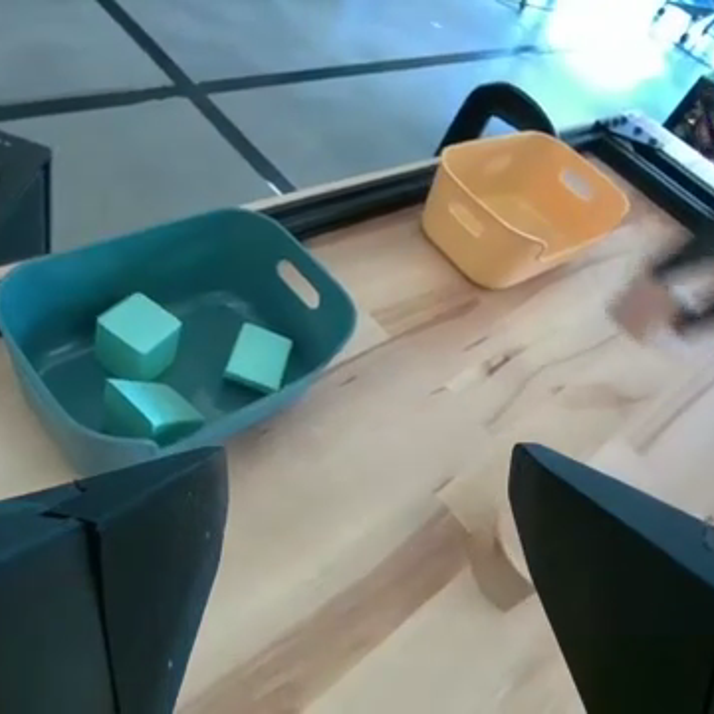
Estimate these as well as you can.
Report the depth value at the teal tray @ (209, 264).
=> It's 36.0cm away.
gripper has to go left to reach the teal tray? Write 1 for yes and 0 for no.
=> 1
